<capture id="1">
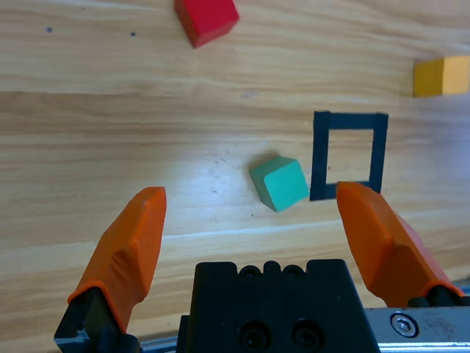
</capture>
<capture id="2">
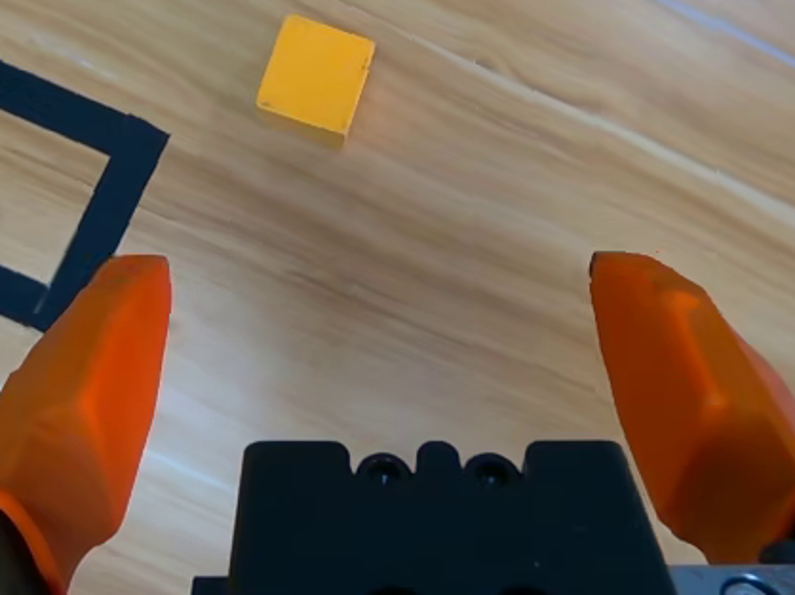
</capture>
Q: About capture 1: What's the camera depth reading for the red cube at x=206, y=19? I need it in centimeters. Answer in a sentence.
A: It's roughly 23.6 cm from the lens.
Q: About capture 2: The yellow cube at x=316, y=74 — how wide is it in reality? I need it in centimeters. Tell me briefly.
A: Approximately 3.9 cm.
